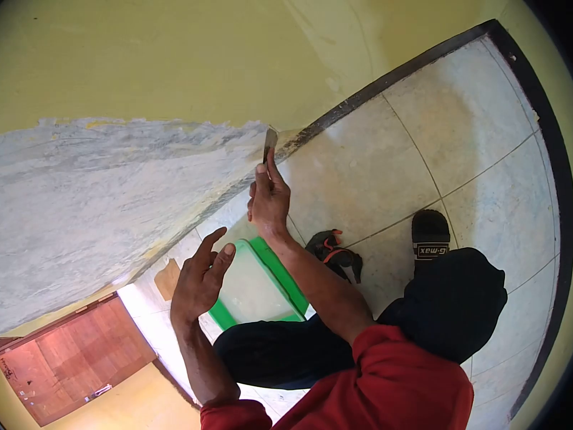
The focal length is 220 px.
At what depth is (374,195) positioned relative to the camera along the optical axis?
514 millimetres

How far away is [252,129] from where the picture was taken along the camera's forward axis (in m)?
0.32

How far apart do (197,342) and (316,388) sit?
0.619ft

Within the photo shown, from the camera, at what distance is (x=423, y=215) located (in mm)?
446

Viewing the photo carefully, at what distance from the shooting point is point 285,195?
36.2 cm

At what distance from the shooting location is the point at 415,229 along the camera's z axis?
469 millimetres

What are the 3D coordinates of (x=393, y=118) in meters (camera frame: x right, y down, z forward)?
(0.263, -0.229, 0.445)

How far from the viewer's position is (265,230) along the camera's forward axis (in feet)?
1.17

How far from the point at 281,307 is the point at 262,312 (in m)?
0.08

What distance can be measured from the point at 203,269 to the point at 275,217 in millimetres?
140

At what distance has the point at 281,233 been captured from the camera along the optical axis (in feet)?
1.16

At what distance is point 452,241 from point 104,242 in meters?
0.79

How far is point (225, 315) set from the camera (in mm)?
745

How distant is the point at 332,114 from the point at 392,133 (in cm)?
15.3

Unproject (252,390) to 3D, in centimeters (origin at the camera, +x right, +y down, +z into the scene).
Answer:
(-17.5, 107.2, 101.3)

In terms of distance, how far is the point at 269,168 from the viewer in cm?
36.5

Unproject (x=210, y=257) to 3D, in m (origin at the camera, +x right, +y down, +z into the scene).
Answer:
(-0.107, 0.060, 0.295)
